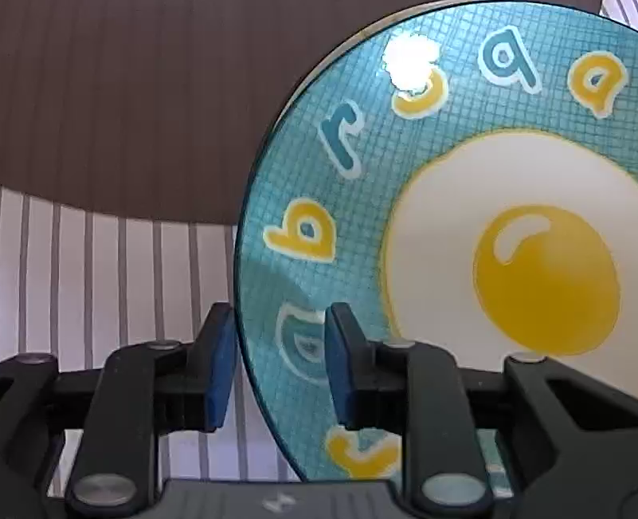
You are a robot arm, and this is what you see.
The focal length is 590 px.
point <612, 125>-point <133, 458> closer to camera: point <133, 458>
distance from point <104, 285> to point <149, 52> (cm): 10
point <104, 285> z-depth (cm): 20
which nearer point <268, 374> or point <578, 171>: point <268, 374>
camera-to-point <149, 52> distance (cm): 23
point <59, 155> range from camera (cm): 21
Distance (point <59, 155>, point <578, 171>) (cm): 19
